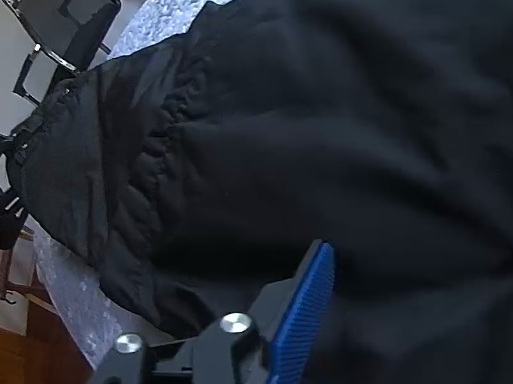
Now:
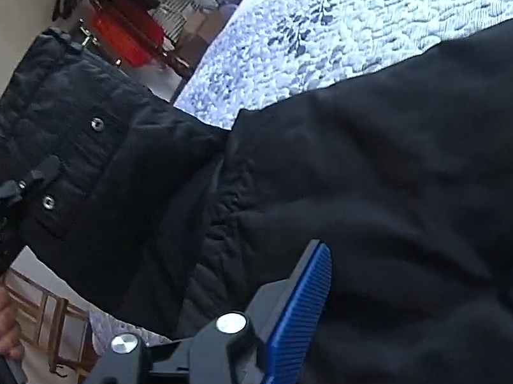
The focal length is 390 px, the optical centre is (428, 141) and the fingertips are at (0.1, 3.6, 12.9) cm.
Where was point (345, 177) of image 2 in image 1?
[332, 88]
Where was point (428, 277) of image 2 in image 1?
[439, 235]
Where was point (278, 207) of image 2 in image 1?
[237, 120]
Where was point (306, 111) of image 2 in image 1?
[287, 3]
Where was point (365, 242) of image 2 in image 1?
[354, 178]
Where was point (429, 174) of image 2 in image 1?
[449, 98]
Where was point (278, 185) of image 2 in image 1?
[239, 91]
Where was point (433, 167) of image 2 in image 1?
[454, 89]
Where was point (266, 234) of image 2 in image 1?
[219, 155]
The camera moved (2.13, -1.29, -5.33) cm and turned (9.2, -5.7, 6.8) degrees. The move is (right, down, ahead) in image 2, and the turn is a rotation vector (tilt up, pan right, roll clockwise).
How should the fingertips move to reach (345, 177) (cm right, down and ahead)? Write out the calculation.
Same point in image 1: (332, 88)
Lens distortion: small
Corrected for the turn = (332, 88) rotated by (-9.2, 5.7, -6.8) degrees = (371, 160)
Disparity in x = 371 - 345 = 26 px
Pixels from centre = 371 - 428 = -57 px
Depth = (focal length * move right - pixels from centre * move ahead) / disparity = (390 * 2.13 - (-57) * (-5.33)) / 26 = (830.7 - 303.81) / 26 = 526.89 / 26 = 20.3 cm
Right of the camera = (x - centre x) * depth / focal length = (345 - 428) * 20.3 / 390 = -4.3 cm
Down from the camera = (y - centre y) * depth / focal length = (177 - 141) * 20.3 / 390 = 1.9 cm
Offset = (right, down, depth) - fingertips = (-4.3, 1.9, 20.3) - (0.1, 3.6, 12.9) = (-4.4, -1.7, 7.4) cm
If I closed now, would that point be between the fingertips? no
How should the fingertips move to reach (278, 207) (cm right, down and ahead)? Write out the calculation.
Same point in image 1: (237, 120)
Lens distortion: too large to triangulate
Depth: about 21.3 cm
Right of the camera: about -8.8 cm
Down from the camera: about 3.9 cm
Offset = (right, down, depth) - fingertips = (-8.8, 3.9, 21.3) - (0.1, 3.6, 12.9) = (-8.9, 0.3, 8.4) cm
If I closed now, would that point be between the fingertips? no
